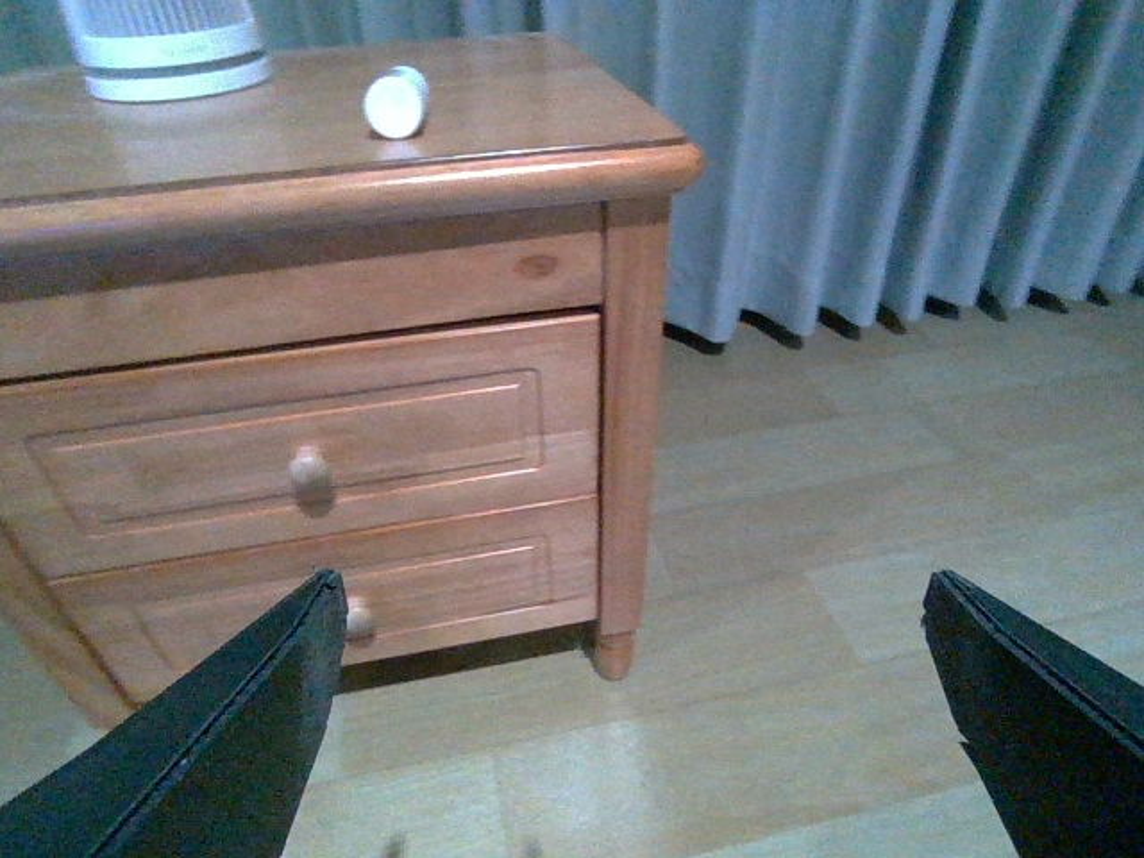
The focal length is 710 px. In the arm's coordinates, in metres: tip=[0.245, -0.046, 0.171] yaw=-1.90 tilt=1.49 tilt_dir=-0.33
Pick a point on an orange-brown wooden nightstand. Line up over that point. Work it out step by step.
Orange-brown wooden nightstand: pixel (635, 358)
Where the gripper would land: below the picture
Error right in the picture ≈ 0.022 m
Error up in the picture ≈ 0.329 m
Picture right, in the arm's axes = (cos(yaw), sin(yaw)) = (cos(-1.90), sin(-1.90)) = (-0.323, -0.946)
Picture up, in the arm's axes = (-sin(yaw), cos(yaw)) = (0.946, -0.323)
Move = error right · picture right + error up · picture up = 0.022 · (-0.323, -0.946) + 0.329 · (0.946, -0.323) = (0.304, -0.127) m
Target = tip + move = (0.245, -0.046) + (0.304, -0.127) = (0.549, -0.173) m
Length of the move = √(0.304² + (-0.127)²) = 0.329 m
Lined up to begin with (within 0.02 m)? 0.329 ≥ 0.02, so no
